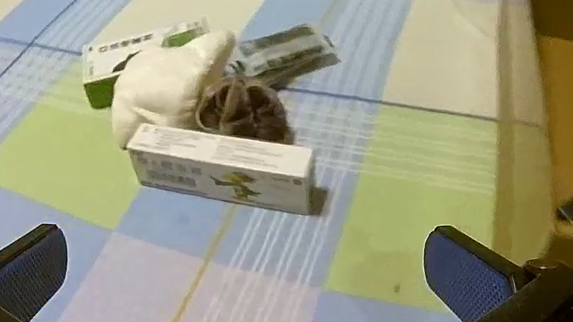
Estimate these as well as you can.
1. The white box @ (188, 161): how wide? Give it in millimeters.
around 45 millimeters
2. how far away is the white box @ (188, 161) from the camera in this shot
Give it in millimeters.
around 360 millimeters
